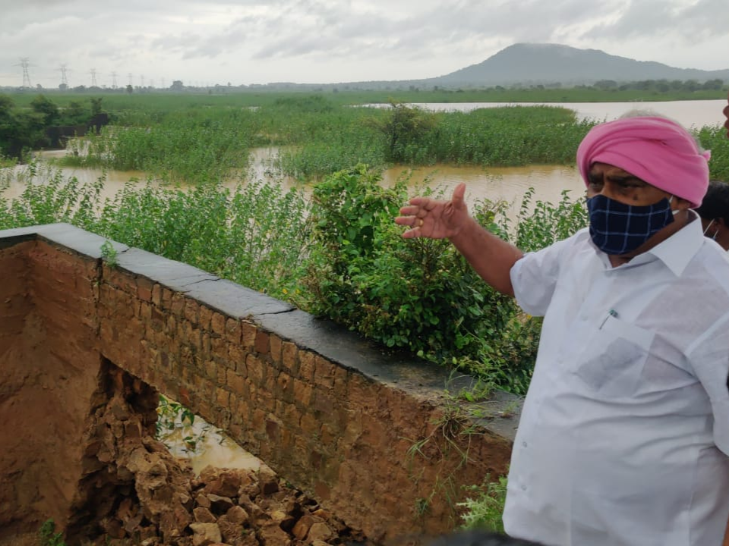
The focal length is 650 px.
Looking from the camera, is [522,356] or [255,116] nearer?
[522,356]

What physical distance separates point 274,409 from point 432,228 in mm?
1821

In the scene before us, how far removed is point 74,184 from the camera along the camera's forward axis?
8044 mm

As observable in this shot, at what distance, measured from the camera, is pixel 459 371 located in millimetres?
2842

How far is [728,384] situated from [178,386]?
367cm

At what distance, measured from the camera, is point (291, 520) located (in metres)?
4.66

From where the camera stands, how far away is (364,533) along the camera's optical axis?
3141 millimetres

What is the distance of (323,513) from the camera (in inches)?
183

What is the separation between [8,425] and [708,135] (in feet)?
48.0

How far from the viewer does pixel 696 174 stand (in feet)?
4.64

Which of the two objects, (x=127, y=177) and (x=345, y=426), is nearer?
(x=345, y=426)

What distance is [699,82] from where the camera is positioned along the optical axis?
70115 mm

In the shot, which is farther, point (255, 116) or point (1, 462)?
point (255, 116)

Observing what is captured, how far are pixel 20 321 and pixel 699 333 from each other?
561cm

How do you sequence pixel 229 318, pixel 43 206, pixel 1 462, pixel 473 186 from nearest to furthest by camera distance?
pixel 229 318, pixel 1 462, pixel 43 206, pixel 473 186

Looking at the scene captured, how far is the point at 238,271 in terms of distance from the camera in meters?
5.98

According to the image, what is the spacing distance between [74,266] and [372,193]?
9.45ft

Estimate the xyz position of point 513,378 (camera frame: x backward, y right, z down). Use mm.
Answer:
(-2957, 683, 484)

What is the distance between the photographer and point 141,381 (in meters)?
5.23

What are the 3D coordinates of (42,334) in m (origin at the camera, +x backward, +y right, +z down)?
(-5.63, -2.77, 0.53)

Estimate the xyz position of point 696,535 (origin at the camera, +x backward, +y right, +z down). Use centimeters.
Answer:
(-131, 68, 53)

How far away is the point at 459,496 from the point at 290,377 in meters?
1.10

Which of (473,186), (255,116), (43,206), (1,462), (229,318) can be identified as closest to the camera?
(229,318)
